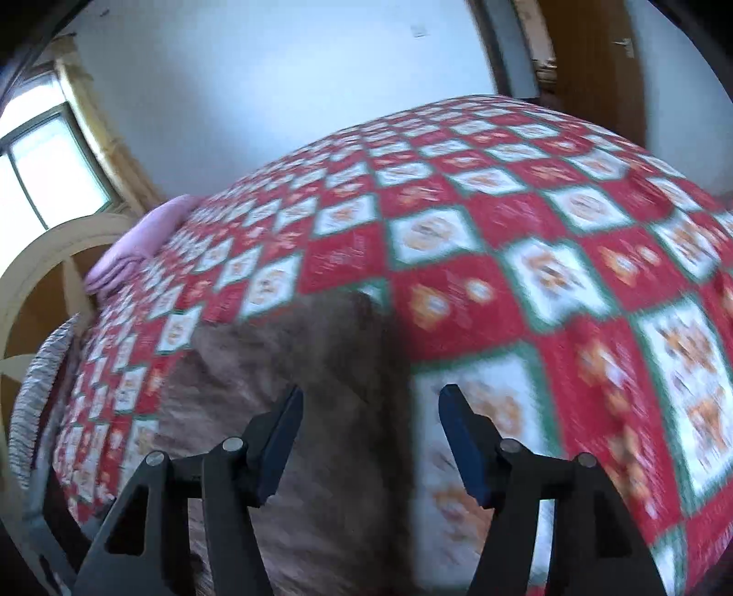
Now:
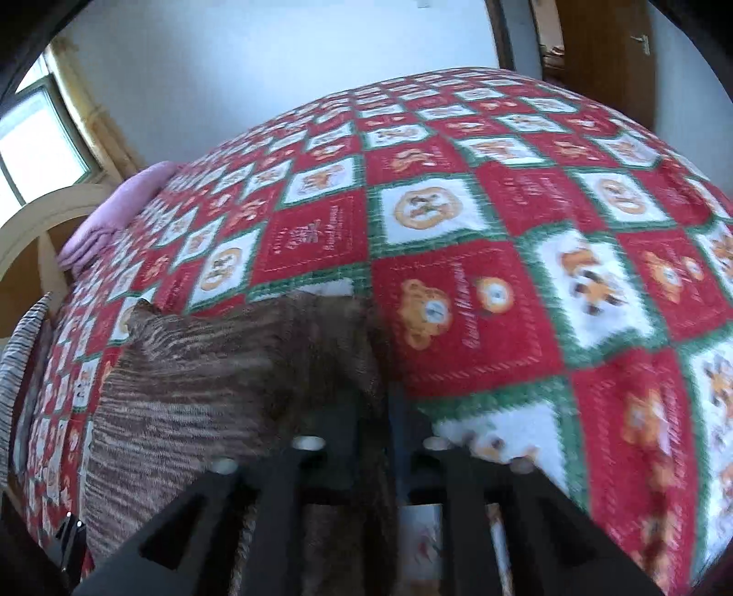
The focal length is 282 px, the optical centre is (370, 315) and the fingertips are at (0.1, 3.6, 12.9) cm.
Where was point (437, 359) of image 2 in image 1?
[438, 336]
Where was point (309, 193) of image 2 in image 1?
[337, 226]
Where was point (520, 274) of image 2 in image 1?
[497, 276]
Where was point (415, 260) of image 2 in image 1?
[421, 271]
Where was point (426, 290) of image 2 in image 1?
[430, 292]
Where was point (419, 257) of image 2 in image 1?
[424, 269]
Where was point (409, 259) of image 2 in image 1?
[417, 271]
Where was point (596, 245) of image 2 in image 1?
[559, 249]
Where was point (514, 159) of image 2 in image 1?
[499, 188]
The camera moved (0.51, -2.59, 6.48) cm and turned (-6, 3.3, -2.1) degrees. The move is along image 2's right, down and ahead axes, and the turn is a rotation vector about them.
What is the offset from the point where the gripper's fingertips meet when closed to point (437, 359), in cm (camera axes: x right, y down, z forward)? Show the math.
In image 1: (438, 336)
Lens distortion: small
With the camera's turn undone = (438, 336) rotated by (6, -3.3, 2.1) degrees = (421, 308)
Shift in y = 308 - 359 = -51 px
Pixels from centre = 308 - 315 = -7 px
Depth = (focal length * move down - pixels from centre * move ahead) / shift = (282 * (-2.59) - (-7) * 6.48) / (-51) = (-730.38 - (-45.36)) / (-51) = -685.02 / (-51) = 13.4 cm
Right of the camera ~ 3.3 cm
Down from the camera ~ 2.2 cm
Offset = (right, down, depth) - fingertips = (3.3, 2.2, 13.4) - (0.1, 3.6, 12.9) = (3.2, -1.4, 0.5) cm
Between the fingers? maybe
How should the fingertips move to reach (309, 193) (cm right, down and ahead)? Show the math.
In image 1: (337, 226)
Lens distortion: too large to triangulate
Estimated depth ~ 26.3 cm
Right of the camera ~ -6.1 cm
Down from the camera ~ -12.3 cm
Offset = (right, down, depth) - fingertips = (-6.1, -12.3, 26.3) - (0.1, 3.6, 12.9) = (-6.2, -15.9, 13.4) cm
Between the fingers? no
